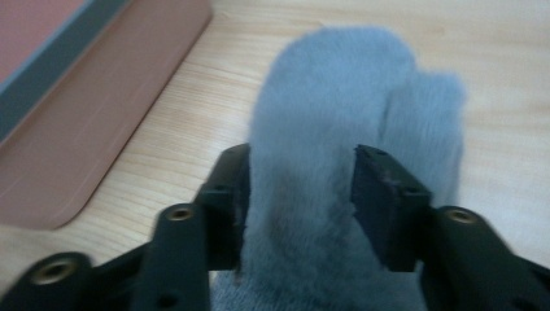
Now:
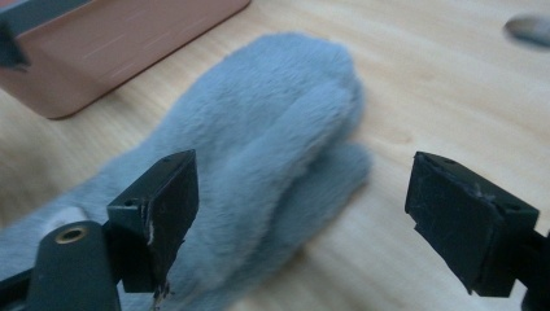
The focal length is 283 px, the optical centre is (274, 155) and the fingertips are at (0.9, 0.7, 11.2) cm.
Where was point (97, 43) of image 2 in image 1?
[85, 118]
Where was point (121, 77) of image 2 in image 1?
[117, 145]
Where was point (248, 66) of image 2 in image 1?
[315, 83]
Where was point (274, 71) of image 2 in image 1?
[347, 79]
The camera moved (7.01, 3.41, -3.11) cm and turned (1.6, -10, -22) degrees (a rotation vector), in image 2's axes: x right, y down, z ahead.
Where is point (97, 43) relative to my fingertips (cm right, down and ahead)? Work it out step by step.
In image 1: (85, 118)
Lens distortion: small
With the camera's turn undone = (85, 118) rotated by (-1.6, 10, 22) degrees = (172, 76)
Parallax in x = 172 − 97 = 75 px
Pixels from centre = 172 − 274 = -102 px
Depth = (focal length × move right − pixels from centre × move ahead) ÷ parallax = (283 × 7.01 − (-102) × (-3.11)) ÷ 75 = (1983.83 − 317.22) ÷ 75 = 1666.61 ÷ 75 = 22.2 cm
Right of the camera = (x − centre x) × depth ÷ focal length = (97 − 274) × 22.2 ÷ 283 = -13.9 cm
Down from the camera = (y − centre y) × depth ÷ focal length = (43 − 155) × 22.2 ÷ 283 = -8.8 cm
From the fingertips = (right, down, depth) − fingertips = (-13.9, -8.8, 22.2) − (0.9, 0.7, 11.2) = (-14.8, -9.5, 11.0) cm
Between the fingers? no
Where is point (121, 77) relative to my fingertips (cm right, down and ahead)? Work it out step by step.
In image 1: (117, 145)
Lens distortion: small
With the camera's turn undone = (117, 145) rotated by (-1.6, 10, 22) degrees = (188, 108)
Parallax in x = 188 − 121 = 67 px
Pixels from centre = 188 − 274 = -86 px
Depth = (focal length × move right − pixels from centre × move ahead) ÷ parallax = (283 × 7.01 − (-86) × (-3.11)) ÷ 67 = (1983.83 − 267.46) ÷ 67 = 1716.37 ÷ 67 = 25.6 cm
Right of the camera = (x − centre x) × depth ÷ focal length = (121 − 274) × 25.6 ÷ 283 = -13.8 cm
Down from the camera = (y − centre y) × depth ÷ focal length = (77 − 155) × 25.6 ÷ 283 = -7.1 cm
From the fingertips = (right, down, depth) − fingertips = (-13.8, -7.1, 25.6) − (0.9, 0.7, 11.2) = (-14.7, -7.8, 14.4) cm
Between the fingers? no
